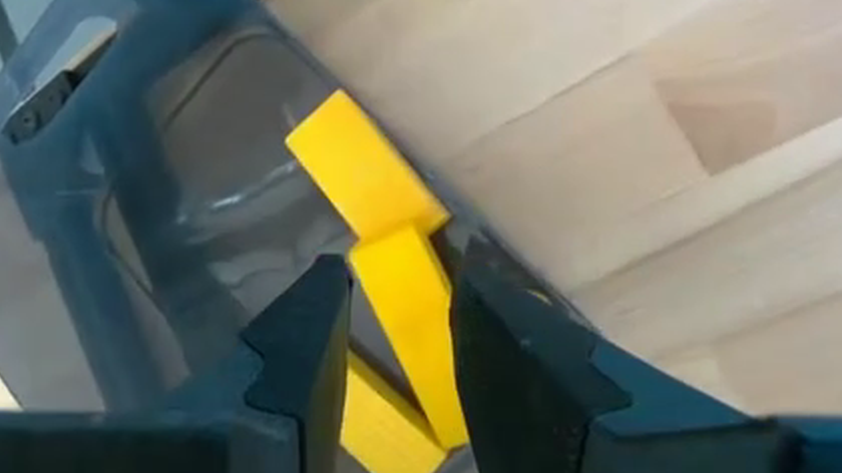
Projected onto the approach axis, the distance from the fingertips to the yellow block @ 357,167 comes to 0.122 metres.
